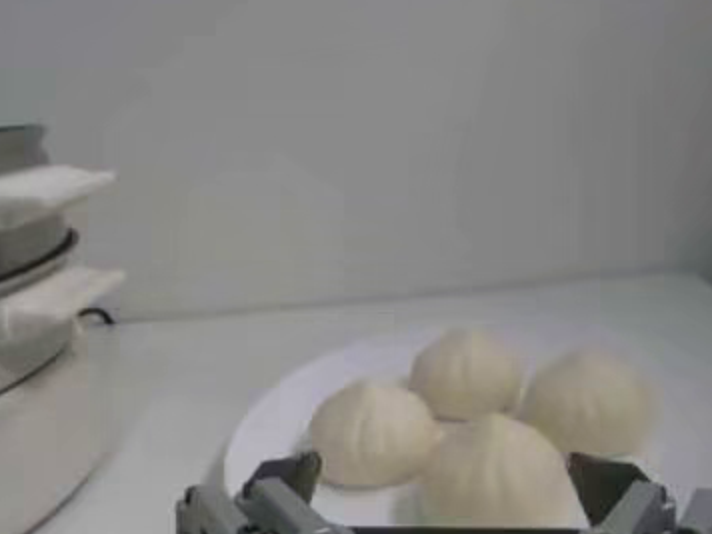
how far between the surface at (x=709, y=467) and the surface at (x=693, y=273)
[inches]
15.7 in
From the camera's point of view, is the surface at (x=649, y=337) more than 40 in away?
no
How far does the surface at (x=161, y=437) lie from the point of view of this shot? [inches]
19.1 in
I need to know which is nearer the camera, the surface at (x=165, y=245) or the surface at (x=709, y=467).
the surface at (x=709, y=467)
